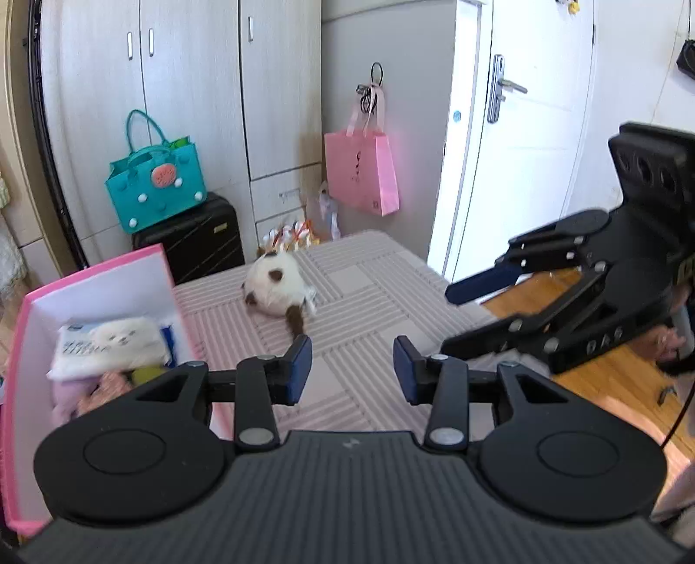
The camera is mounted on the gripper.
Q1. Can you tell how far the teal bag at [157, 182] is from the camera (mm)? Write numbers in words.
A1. seven hundred fifty-six millimetres

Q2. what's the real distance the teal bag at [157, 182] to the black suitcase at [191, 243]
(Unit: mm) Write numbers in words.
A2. two hundred fourteen millimetres

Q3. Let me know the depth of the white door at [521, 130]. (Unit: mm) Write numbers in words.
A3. nine hundred millimetres

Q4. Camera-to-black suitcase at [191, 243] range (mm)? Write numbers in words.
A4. eight hundred eighty-two millimetres

